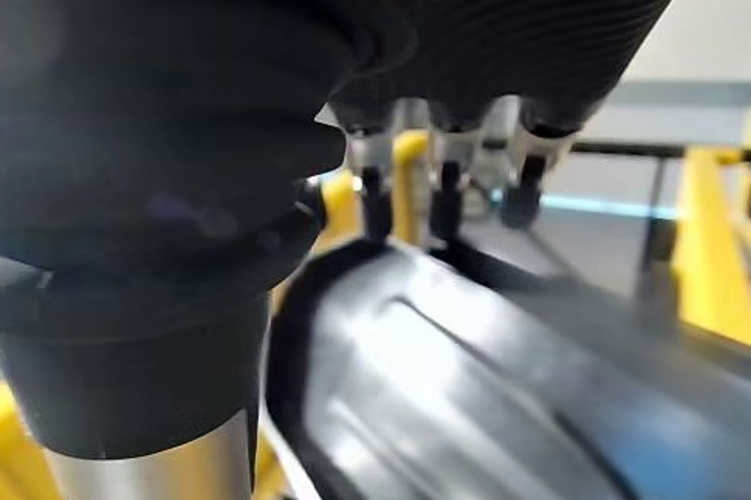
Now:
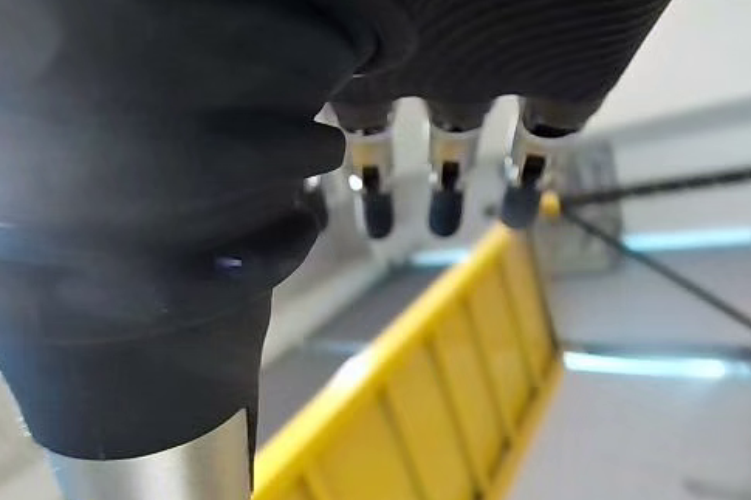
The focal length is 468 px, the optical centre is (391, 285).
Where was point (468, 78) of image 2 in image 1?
on the gripper
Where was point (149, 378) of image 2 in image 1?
on the gripper
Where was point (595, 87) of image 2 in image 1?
on the gripper
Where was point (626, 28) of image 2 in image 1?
on the gripper
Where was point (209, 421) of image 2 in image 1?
on the gripper
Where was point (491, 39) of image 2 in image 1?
on the gripper
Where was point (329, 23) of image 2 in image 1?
on the gripper
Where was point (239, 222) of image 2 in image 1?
on the gripper
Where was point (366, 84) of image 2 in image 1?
on the gripper
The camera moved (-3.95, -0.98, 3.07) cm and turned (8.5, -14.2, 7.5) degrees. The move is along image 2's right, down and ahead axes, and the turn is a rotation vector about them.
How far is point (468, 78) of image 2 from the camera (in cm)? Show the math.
Match in image 1: it moves with the camera, so can't triangulate
Estimated depth ≈ 8.4 cm
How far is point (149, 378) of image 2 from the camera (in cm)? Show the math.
Match in image 1: it moves with the camera, so can't triangulate
Estimated depth ≈ 6.8 cm
